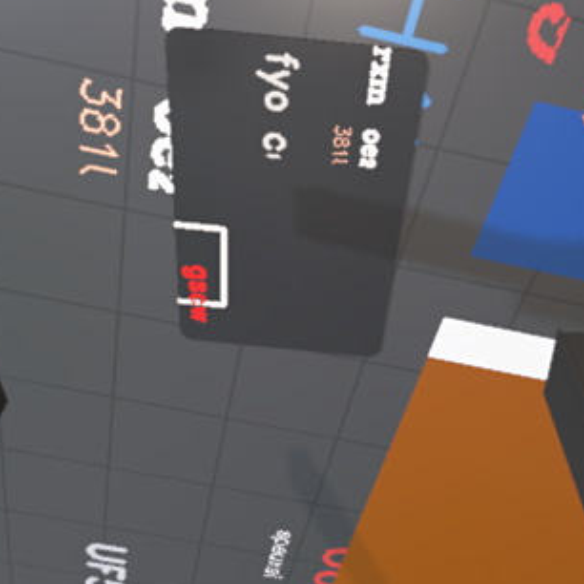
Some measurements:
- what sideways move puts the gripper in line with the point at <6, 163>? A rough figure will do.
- left by 67 mm
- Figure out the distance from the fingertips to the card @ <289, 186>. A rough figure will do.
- 61 mm
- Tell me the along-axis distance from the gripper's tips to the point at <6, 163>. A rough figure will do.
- 65 mm
